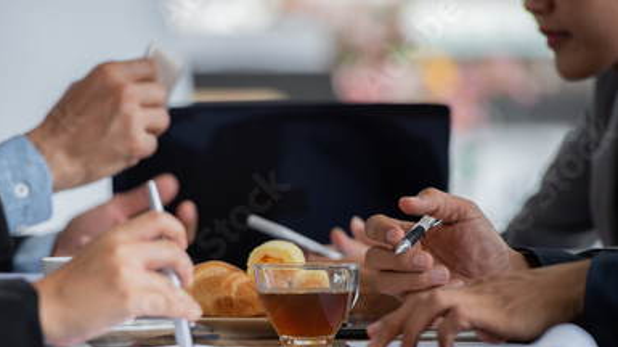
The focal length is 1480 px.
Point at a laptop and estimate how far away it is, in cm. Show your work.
Position in the image: (294, 167)
Endpoints: (114, 187), (445, 148)
Size in pixels = √((445 − 114)² + (187 − 148)²) = 333 px
Actual size ≈ 35.8 cm
Depth = focal length × actual size ÷ size in pixels = 1480 × 35.8 ÷ 333 = 159.1 cm
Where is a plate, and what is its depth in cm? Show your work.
Position in the image: (239, 326)
Endpoints: (198, 322), (276, 333)
Size in pixels = √((276 − 198)² + (333 − 322)²) = 79 px
Actual size ≈ 6.0 cm
Depth = focal length × actual size ÷ size in pixels = 1480 × 6.0 ÷ 79 = 112.4 cm
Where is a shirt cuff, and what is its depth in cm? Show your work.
Position in the image: (20, 182)
Endpoints: (7, 140), (34, 224)
Size in pixels = √((34 − 7)² + (224 − 140)²) = 88 px
Actual size ≈ 8.3 cm
Depth = focal length × actual size ÷ size in pixels = 1480 × 8.3 ÷ 88 = 139.6 cm
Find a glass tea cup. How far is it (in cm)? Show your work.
Position in the image: (307, 299)
Endpoints: (262, 301), (357, 296)
Size in pixels = √((357 − 262)² + (301 − 296)²) = 95 px
Actual size ≈ 6.8 cm
Depth = focal length × actual size ÷ size in pixels = 1480 × 6.8 ÷ 95 = 105.9 cm
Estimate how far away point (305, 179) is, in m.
1.616
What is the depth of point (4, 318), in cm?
91.5
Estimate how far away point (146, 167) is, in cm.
160.1
